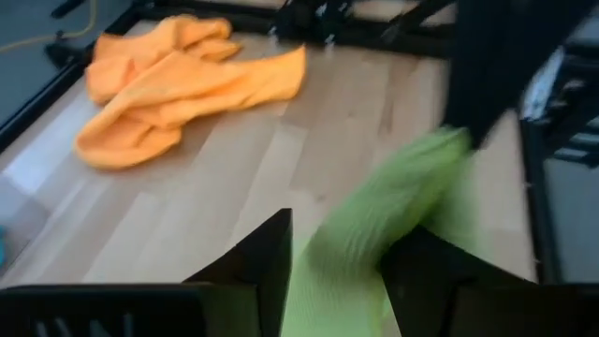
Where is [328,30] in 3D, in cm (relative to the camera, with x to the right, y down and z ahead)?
(4.8, -25.0, 53.6)

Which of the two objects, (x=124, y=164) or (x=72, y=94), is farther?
(x=72, y=94)

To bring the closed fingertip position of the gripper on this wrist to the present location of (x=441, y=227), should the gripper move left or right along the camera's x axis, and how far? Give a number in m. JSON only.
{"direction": "right", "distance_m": 0.031}

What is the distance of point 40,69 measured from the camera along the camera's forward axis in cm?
53.3

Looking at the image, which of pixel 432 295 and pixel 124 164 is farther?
pixel 124 164

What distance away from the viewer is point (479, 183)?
0.381 m

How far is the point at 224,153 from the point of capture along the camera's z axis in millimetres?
424

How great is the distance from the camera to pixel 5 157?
17.13 inches

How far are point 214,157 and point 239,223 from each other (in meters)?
0.109

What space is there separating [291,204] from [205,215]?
10.7 centimetres

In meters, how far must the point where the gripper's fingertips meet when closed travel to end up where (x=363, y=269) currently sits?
0.020

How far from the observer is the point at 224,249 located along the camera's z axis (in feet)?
1.139

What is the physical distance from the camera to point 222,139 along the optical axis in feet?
1.443

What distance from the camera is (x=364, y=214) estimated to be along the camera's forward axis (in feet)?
0.289

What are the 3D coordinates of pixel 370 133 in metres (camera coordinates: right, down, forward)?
(0.097, -0.054, 0.434)

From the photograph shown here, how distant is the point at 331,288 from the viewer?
105 mm

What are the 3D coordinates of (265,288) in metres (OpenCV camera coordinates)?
(-0.008, 0.025, 0.064)

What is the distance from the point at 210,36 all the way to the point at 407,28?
342 mm

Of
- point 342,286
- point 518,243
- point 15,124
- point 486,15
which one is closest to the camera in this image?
point 486,15

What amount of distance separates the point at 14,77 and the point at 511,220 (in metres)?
0.804

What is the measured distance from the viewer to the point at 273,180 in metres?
0.396

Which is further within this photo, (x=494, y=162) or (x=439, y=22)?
(x=439, y=22)

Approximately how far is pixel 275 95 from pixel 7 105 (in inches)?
17.03

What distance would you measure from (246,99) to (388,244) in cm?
40.7

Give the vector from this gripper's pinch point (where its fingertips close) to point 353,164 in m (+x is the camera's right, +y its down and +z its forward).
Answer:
(0.058, -0.029, 0.296)

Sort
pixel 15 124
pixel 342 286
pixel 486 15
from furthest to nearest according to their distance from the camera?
pixel 15 124, pixel 342 286, pixel 486 15

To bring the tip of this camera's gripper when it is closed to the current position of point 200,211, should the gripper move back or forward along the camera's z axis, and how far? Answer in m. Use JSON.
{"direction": "forward", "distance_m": 0.266}
